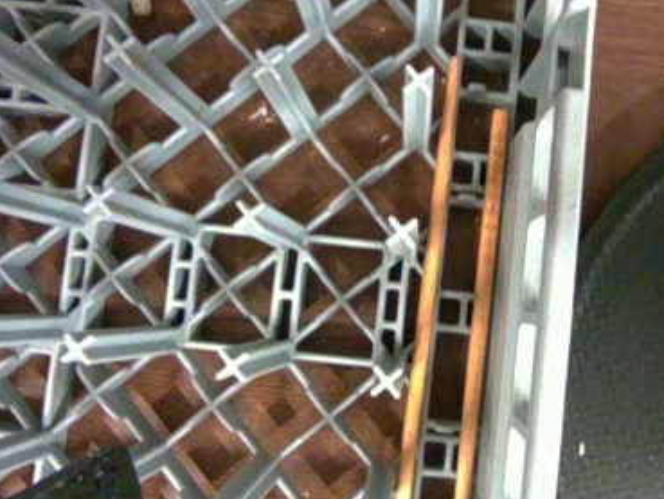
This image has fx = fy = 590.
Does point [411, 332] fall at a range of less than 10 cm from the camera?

No

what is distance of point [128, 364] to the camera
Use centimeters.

30.3 cm

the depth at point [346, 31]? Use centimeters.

30.3 cm

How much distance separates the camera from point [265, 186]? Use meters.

0.304 m

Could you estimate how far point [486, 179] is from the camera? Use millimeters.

270 mm

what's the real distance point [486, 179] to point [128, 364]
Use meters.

0.195 m

